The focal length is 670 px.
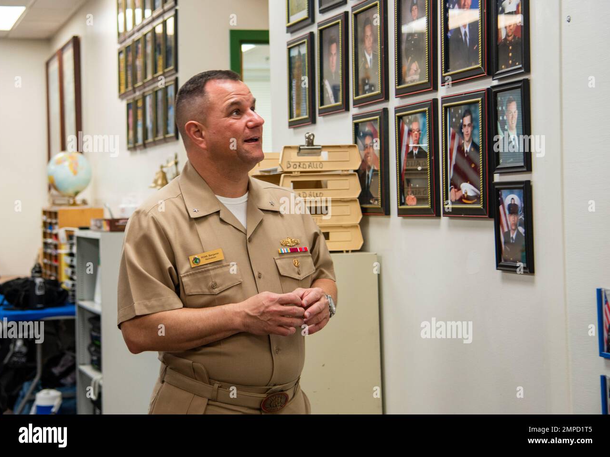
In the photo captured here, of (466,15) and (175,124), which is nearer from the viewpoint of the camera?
(466,15)

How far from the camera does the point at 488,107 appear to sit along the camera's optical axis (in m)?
2.31

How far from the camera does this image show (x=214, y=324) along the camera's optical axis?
1688 mm

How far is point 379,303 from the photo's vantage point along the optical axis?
119 inches

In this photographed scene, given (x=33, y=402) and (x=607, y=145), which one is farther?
(x=33, y=402)

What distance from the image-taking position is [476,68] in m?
2.35

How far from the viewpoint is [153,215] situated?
5.69ft

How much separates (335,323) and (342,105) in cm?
106

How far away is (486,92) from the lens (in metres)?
2.31

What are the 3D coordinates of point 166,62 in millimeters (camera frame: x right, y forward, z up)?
(-1174, 5649, 1407)

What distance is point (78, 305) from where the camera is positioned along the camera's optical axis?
4.17 meters

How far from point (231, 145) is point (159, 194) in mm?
241

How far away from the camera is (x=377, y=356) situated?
9.77ft

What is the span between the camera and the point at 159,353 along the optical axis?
6.51 feet

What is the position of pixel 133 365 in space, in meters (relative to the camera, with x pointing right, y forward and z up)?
(-0.95, 3.70, -0.76)

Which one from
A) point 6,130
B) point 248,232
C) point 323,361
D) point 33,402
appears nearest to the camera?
point 248,232

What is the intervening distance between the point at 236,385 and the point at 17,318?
3.02 metres

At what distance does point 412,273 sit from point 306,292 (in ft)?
3.57

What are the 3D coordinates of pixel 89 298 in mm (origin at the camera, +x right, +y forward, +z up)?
(-1364, 4208, -441)

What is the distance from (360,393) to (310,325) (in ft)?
4.14

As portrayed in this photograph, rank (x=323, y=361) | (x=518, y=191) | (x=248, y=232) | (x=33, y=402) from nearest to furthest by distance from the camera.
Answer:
(x=248, y=232), (x=518, y=191), (x=323, y=361), (x=33, y=402)

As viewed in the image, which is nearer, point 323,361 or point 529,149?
point 529,149
